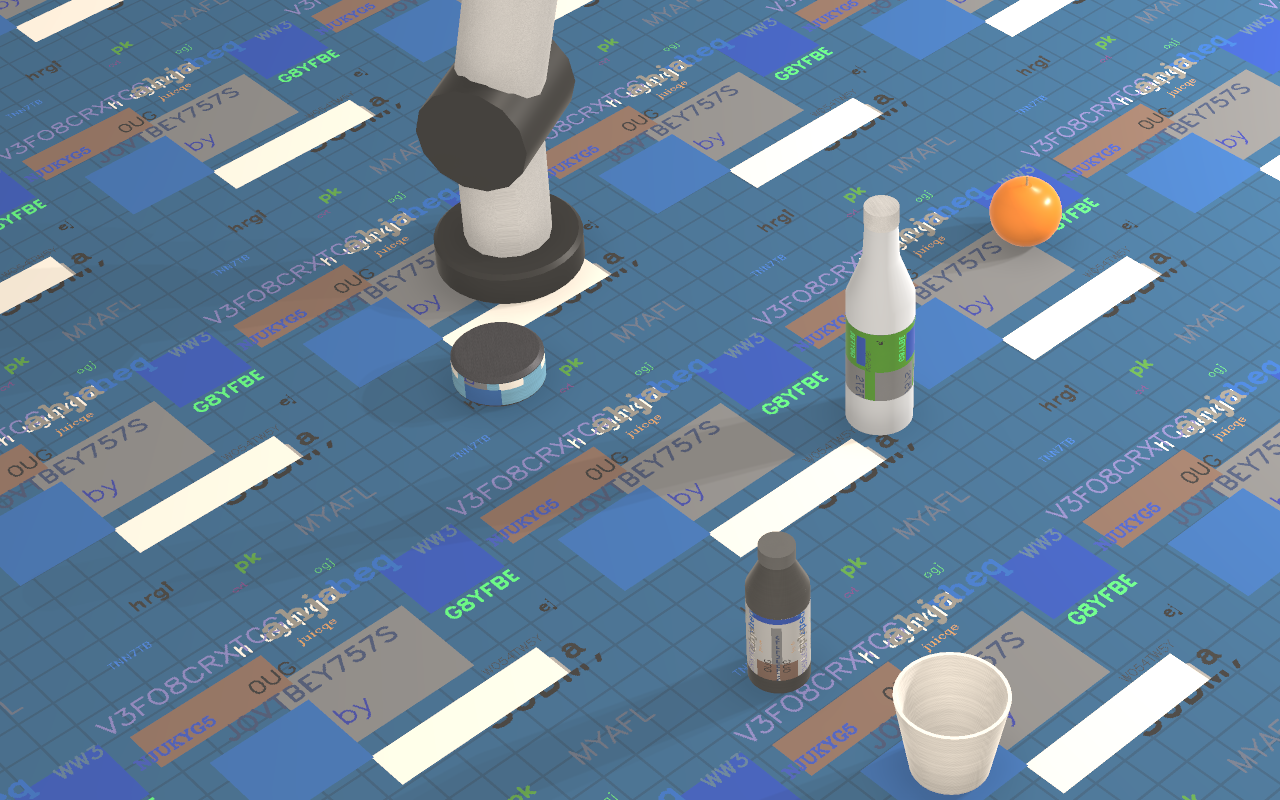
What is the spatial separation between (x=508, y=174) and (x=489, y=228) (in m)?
0.091

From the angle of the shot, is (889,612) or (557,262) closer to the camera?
(889,612)

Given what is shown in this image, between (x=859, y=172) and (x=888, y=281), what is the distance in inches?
16.11

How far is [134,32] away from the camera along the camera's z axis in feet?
10.183

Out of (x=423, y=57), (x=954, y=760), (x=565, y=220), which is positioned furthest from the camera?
(x=423, y=57)

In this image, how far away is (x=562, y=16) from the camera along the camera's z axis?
309.0cm

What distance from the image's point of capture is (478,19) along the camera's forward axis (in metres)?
2.555

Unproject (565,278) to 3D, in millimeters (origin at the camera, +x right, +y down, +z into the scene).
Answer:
(-70, -114, 2739)

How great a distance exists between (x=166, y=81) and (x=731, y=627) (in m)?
0.992

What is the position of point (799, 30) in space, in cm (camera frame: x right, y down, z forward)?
(16.6, -38.6, 305.0)

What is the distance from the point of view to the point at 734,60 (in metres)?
3.014

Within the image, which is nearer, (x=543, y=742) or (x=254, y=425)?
(x=543, y=742)

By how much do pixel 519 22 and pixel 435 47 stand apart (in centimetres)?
52.3

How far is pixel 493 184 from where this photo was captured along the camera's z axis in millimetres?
2648

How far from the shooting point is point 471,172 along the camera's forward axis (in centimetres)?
264.8

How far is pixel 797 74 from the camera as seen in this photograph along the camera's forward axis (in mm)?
2990

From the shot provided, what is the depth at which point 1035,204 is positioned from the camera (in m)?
2.719
